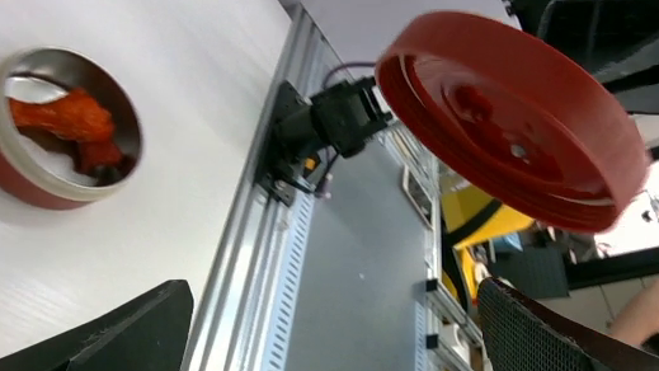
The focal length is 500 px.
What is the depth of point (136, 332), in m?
0.111
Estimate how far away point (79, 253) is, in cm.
39.2
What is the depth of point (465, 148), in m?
0.223
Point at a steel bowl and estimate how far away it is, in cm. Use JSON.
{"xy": [36, 75], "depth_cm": 37.9}
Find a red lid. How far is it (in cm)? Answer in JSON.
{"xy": [507, 112], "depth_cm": 18.7}
